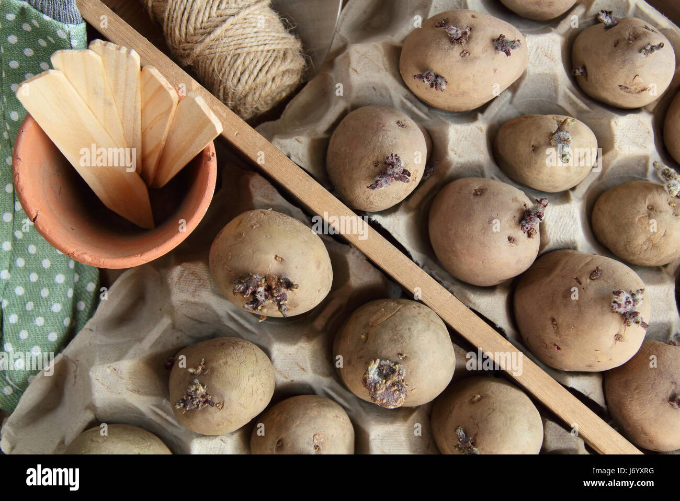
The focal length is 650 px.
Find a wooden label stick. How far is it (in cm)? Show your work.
Position in the image: (86, 145)
Edges: (33, 77), (152, 227)
Size in pixels = sqrt((152 - 33)**2 + (227 - 77)**2) = 191 px
Actual size ~ 6.9 cm
Depth = focal length * actual size / size in pixels = 650 * 6.9 / 191 = 23.5 cm
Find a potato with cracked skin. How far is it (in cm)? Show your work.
Position in the image: (580, 310)
Edges: (516, 293), (645, 328)
Size in pixels = sqrt((645 - 516)**2 + (328 - 293)**2) = 134 px
Actual size ~ 6.0 cm
Depth = focal length * actual size / size in pixels = 650 * 6.0 / 134 = 29.1 cm
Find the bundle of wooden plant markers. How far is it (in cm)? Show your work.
Position in the image: (118, 124)
Edges: (47, 70), (179, 169)
Size in pixels = sqrt((179 - 47)**2 + (169 - 70)**2) = 165 px
Actual size ~ 5.8 cm
Depth = focal length * actual size / size in pixels = 650 * 5.8 / 165 = 22.8 cm
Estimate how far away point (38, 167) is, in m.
0.235
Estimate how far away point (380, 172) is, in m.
0.283
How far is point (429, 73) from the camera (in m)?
0.295
